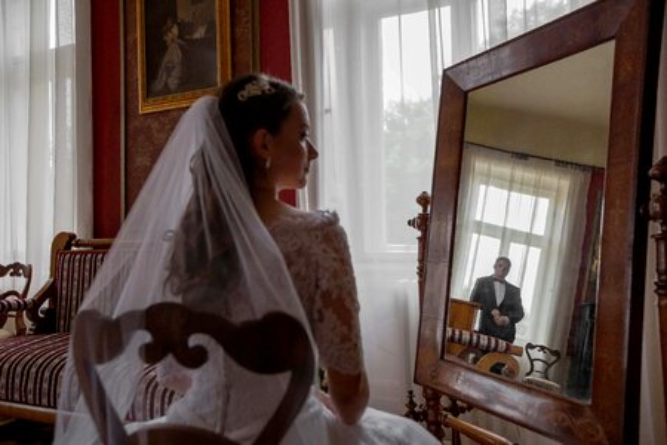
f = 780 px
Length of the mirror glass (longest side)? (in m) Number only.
0.84
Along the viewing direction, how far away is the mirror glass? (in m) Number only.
2.09
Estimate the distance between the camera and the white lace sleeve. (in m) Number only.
1.62
